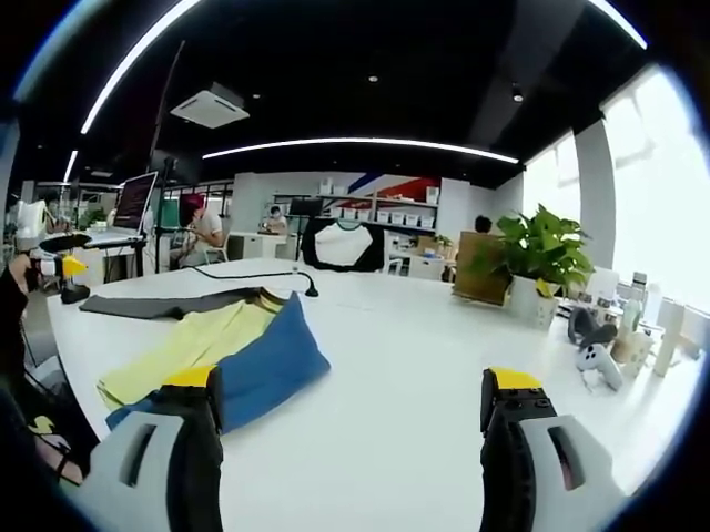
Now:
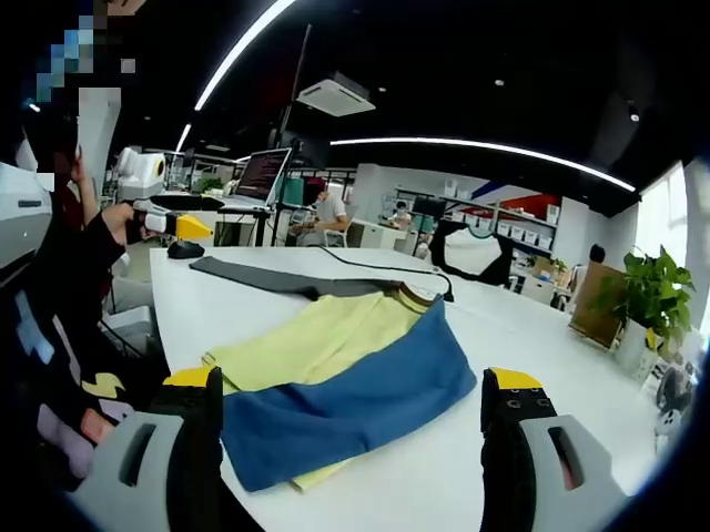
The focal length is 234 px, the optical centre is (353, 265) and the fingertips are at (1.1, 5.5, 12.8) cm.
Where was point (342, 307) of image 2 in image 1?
[204, 321]
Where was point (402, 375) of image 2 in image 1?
[254, 370]
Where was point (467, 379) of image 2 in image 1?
[318, 363]
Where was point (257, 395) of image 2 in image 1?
[135, 406]
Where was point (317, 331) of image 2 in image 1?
[183, 346]
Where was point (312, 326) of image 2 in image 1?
[178, 342]
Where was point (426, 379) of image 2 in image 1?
[277, 370]
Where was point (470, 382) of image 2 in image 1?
[323, 366]
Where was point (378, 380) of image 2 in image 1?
[234, 378]
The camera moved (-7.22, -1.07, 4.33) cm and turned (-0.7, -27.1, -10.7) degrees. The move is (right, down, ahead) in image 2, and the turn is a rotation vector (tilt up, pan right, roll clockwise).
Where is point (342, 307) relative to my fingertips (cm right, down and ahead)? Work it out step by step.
Match in image 1: (204, 321)
Lens distortion: too large to triangulate
Estimated depth ≈ 39.2 cm
Right of the camera ≈ -1.8 cm
Down from the camera ≈ 7.2 cm
From the fingertips = (right, down, depth) − fingertips = (-1.8, 7.2, 39.2) − (1.1, 5.5, 12.8) = (-2.9, 1.7, 26.4) cm
Is that point where the fingertips would close? no
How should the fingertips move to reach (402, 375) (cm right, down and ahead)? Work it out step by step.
Match in image 1: (254, 370)
Lens distortion: too large to triangulate
Estimated depth ≈ 24.2 cm
Right of the camera ≈ 5.6 cm
Down from the camera ≈ 12.6 cm
From the fingertips = (right, down, depth) − fingertips = (5.6, 12.6, 24.2) − (1.1, 5.5, 12.8) = (4.5, 7.1, 11.4) cm
Is that point where the fingertips would close? no
